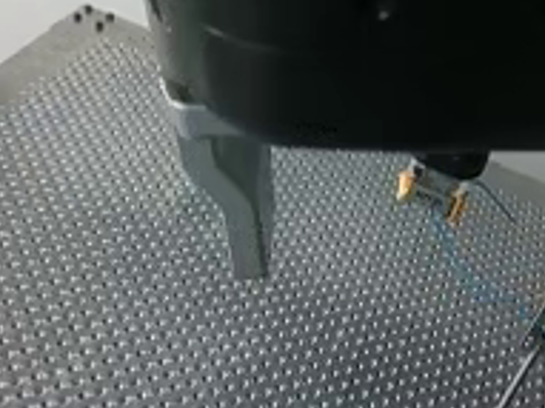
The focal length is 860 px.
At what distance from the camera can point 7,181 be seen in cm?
88.2

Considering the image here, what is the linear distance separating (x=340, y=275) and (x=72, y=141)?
32.3 cm

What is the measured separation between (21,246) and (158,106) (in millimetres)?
294

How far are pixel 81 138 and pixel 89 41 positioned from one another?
0.21m

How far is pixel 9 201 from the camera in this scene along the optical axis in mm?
860

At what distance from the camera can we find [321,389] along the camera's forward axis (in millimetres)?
759

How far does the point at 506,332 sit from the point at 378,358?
0.16 metres

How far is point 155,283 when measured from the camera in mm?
816

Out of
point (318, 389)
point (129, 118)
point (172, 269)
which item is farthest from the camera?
point (129, 118)

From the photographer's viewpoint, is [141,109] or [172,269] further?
[141,109]

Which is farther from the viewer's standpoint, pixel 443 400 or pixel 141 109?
pixel 141 109

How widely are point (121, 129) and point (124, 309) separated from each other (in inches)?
11.01

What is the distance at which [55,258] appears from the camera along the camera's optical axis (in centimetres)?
81.4

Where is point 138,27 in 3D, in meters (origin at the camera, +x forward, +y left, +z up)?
(1.183, 0.177, 0.236)

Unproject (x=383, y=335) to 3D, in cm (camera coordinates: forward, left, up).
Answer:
(83.0, -10.7, -12.7)

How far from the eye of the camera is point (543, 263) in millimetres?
980

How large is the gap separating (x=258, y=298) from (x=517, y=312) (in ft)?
0.93

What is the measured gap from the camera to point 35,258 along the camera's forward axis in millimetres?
808

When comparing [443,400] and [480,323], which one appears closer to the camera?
[443,400]

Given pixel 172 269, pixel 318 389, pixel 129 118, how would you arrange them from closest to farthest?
pixel 318 389 < pixel 172 269 < pixel 129 118

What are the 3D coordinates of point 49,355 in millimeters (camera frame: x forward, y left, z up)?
(725, 179, -123)

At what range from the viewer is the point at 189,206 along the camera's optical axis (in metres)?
0.92

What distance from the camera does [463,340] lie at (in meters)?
0.85
